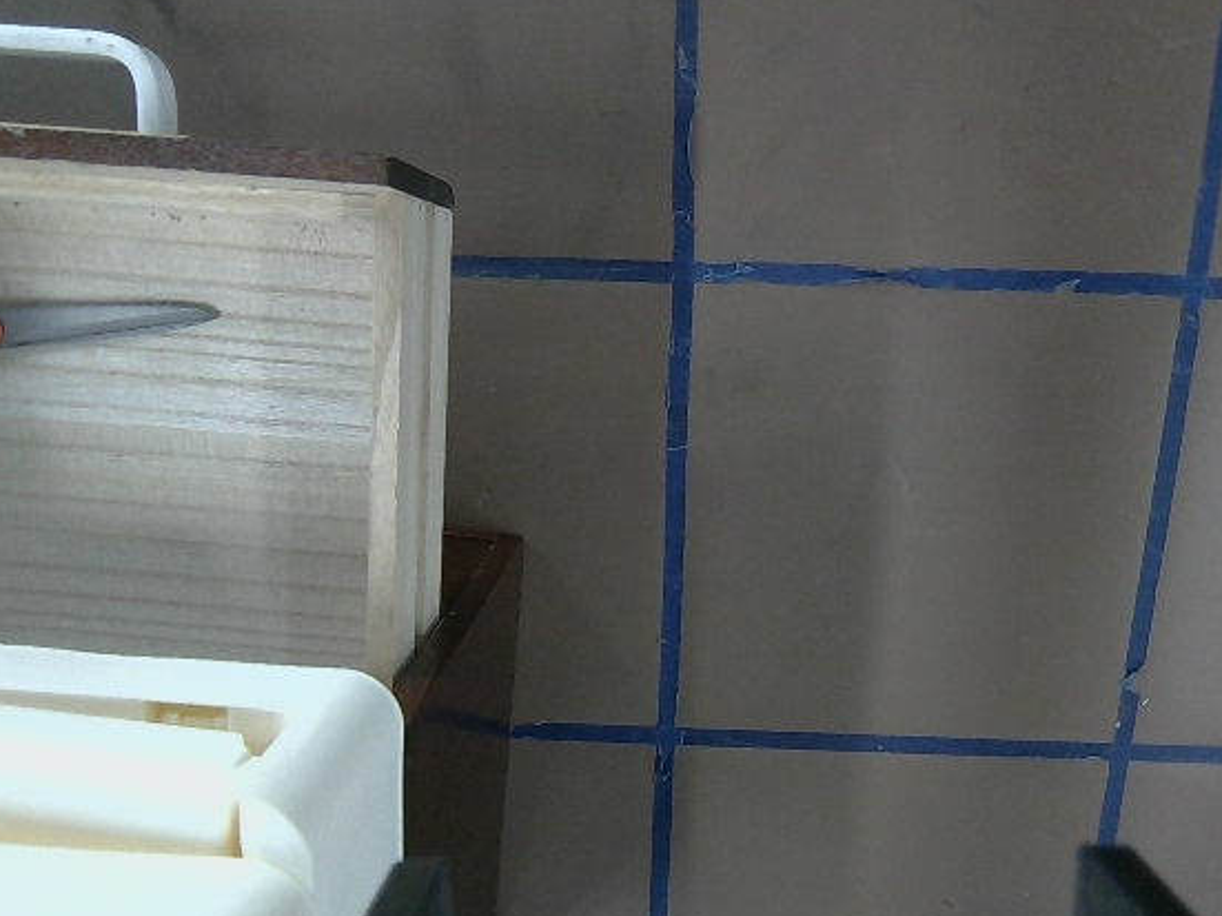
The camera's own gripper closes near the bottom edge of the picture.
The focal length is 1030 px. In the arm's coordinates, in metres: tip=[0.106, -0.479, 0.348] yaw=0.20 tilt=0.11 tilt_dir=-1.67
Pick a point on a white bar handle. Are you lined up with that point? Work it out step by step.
White bar handle: at (65, 43)
Going straight down, the gripper lands at: (729, 478)
Offset right in the image ≈ -0.211 m
Offset up in the image ≈ 0.170 m
Image right, in the arm's axes = (cos(yaw), sin(yaw)) = (cos(0.20), sin(0.20)) = (0.980, 0.199)
Image up, in the arm's axes = (-sin(yaw), cos(yaw)) = (-0.199, 0.980)
Move = offset right × image right + offset up × image up = -0.211 × (0.980, 0.199) + 0.170 × (-0.199, 0.980) = (-0.241, 0.125) m
Goal = tip + move = (0.106, -0.479) + (-0.241, 0.125) = (-0.135, -0.354) m
Length of the move = √((-0.241)² + 0.125²) = 0.271 m
Lined up (within 0.02 m)? 0.271 ≥ 0.02, so no
